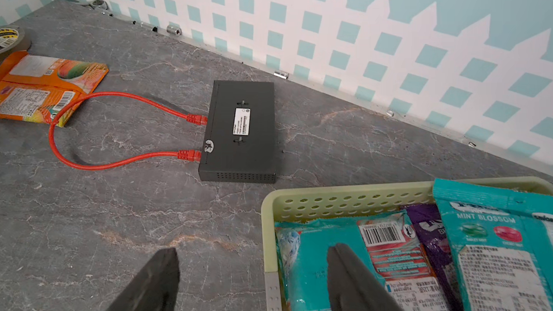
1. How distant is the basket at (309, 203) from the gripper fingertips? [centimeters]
17.9
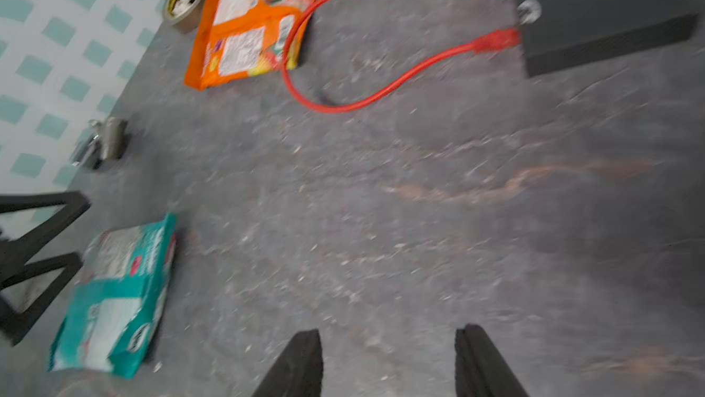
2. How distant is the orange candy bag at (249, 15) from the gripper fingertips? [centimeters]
42.2
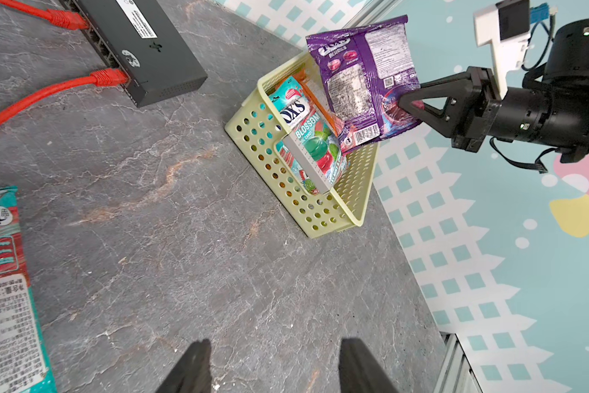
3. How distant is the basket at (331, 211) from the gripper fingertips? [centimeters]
28.8
